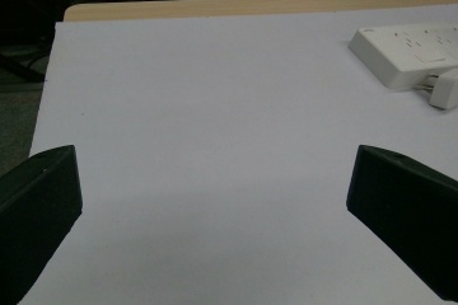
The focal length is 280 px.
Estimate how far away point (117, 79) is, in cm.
29.7
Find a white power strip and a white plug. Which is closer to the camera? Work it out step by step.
White power strip: at (410, 51), depth ≈ 31.7 cm
White plug: at (449, 89), depth ≈ 28.0 cm
Comparison: 28.0 < 31.7
Closer: white plug
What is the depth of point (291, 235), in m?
0.204
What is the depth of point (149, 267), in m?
0.185
